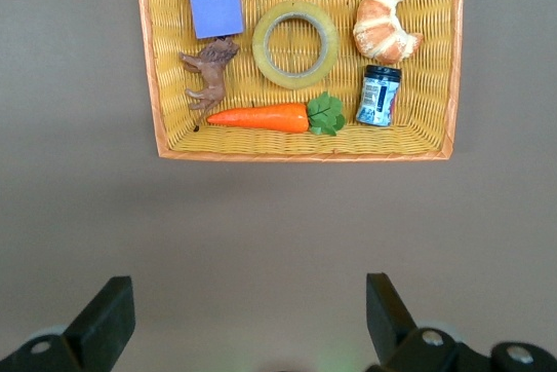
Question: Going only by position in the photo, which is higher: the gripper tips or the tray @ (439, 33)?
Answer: In the photo, the tray @ (439, 33) appears higher than the gripper tips.

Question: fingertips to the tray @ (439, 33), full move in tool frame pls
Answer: It's 222mm right, 151mm up and 361mm forward.

